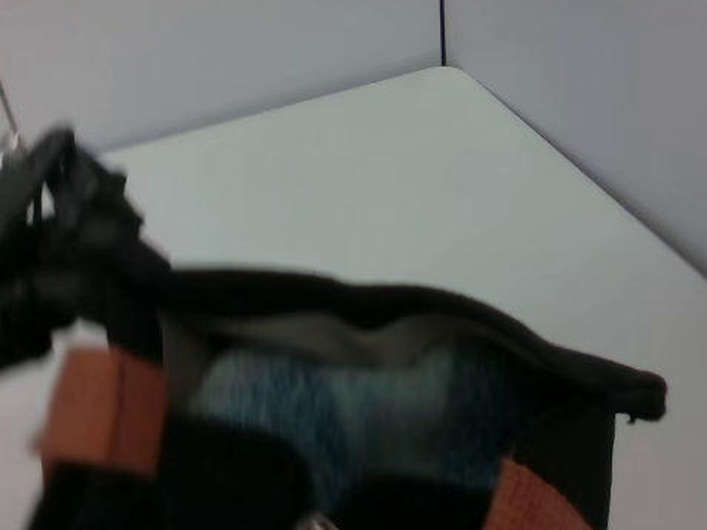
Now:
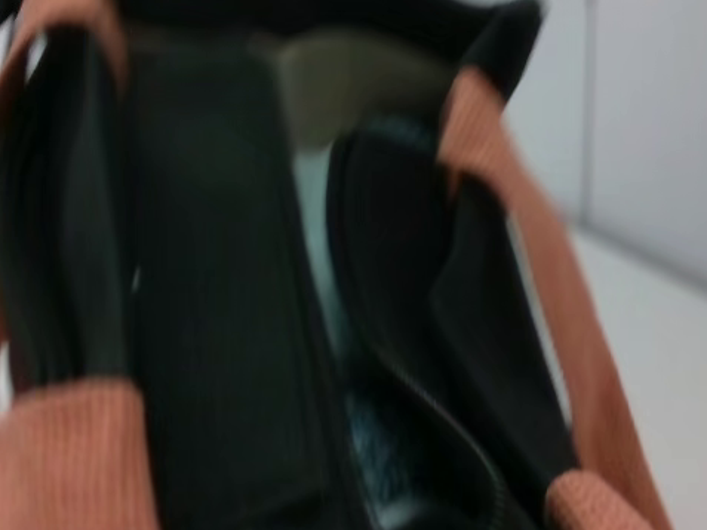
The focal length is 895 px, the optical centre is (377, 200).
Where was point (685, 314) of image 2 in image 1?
out of view
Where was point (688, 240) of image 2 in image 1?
out of view
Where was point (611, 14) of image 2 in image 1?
out of view
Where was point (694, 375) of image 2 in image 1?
out of view
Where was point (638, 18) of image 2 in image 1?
out of view
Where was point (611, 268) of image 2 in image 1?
out of view
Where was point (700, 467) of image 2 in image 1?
out of view
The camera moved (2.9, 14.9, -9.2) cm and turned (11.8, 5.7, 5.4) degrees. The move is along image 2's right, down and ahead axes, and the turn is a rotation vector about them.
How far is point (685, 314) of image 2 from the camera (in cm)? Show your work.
Same point in image 1: out of view, so can't triangulate
Estimated depth ≈ 57.1 cm
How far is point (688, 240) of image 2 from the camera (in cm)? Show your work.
Same point in image 1: out of view, so can't triangulate
Estimated depth ≈ 61.1 cm
